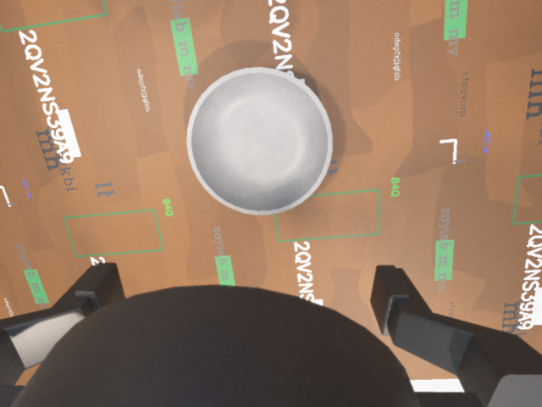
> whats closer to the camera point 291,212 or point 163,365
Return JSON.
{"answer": "point 163,365"}
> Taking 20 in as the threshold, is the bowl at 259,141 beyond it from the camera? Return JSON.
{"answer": false}
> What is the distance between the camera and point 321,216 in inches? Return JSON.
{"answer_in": 9.6}
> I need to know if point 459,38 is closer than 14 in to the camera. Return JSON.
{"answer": true}
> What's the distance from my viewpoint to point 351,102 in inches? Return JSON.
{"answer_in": 8.5}
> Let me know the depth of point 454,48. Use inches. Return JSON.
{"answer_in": 8.0}
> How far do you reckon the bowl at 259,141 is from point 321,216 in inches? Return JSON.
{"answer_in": 2.8}
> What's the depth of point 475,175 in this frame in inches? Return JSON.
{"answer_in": 8.8}
